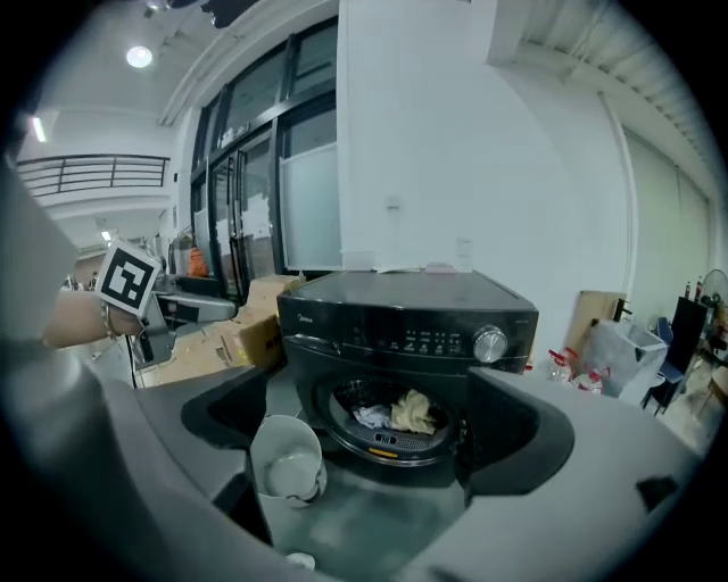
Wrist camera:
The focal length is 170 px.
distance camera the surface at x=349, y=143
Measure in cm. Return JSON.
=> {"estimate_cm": 97.7}
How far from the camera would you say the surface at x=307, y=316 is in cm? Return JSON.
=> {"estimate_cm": 39.0}
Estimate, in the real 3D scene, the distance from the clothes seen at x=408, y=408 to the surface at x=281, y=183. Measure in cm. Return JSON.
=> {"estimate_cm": 217.4}
